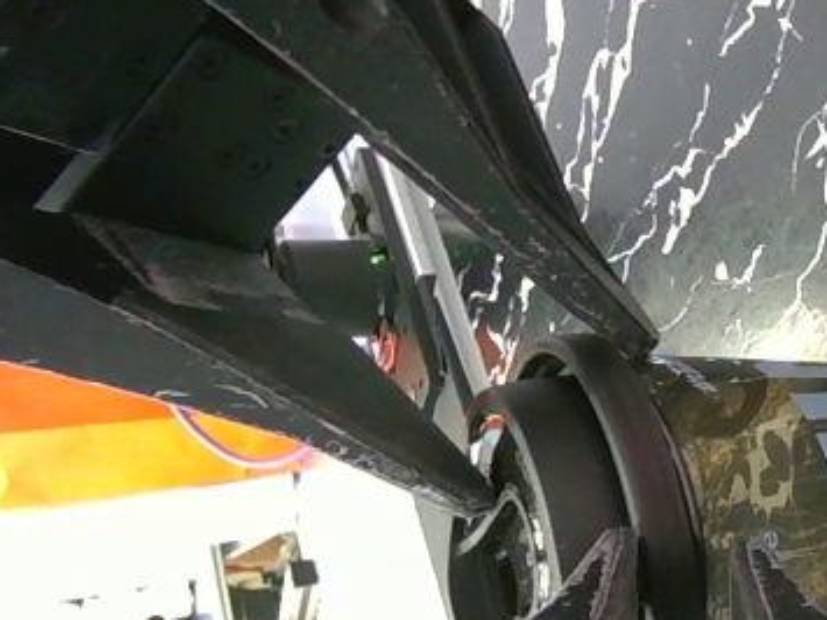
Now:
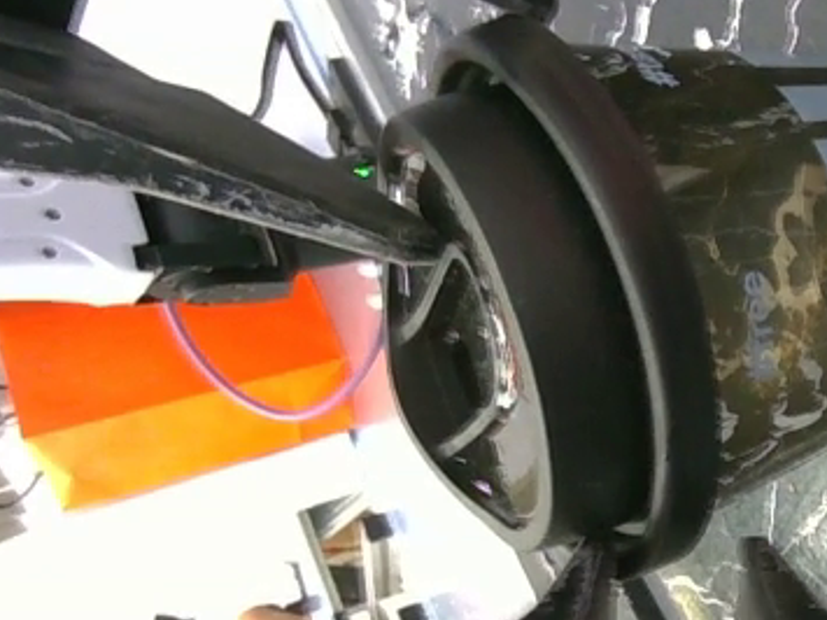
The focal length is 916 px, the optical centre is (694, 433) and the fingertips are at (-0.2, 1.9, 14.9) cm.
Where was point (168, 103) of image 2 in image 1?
[338, 367]
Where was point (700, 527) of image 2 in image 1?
out of view
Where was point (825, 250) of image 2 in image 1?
[819, 516]
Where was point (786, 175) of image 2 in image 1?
[792, 458]
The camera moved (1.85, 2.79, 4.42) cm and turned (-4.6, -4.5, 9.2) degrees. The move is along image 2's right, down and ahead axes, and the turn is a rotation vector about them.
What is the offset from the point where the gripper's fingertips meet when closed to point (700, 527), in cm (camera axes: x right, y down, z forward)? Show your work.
In image 1: out of view, so can't triangulate
Estimated depth ≈ 13.3 cm
Right of the camera = (x - centre x) · depth / focal length = (700 - 694) · 13.3 / 916 = 0.1 cm
Down from the camera = (y - centre y) · depth / focal length = (527 - 433) · 13.3 / 916 = 1.4 cm
Offset = (right, down, depth) - fingertips = (0.1, 1.4, 13.3) - (-0.2, 1.9, 14.9) = (0.3, -0.5, -1.6) cm
Would closing now pinch that exact spot? maybe
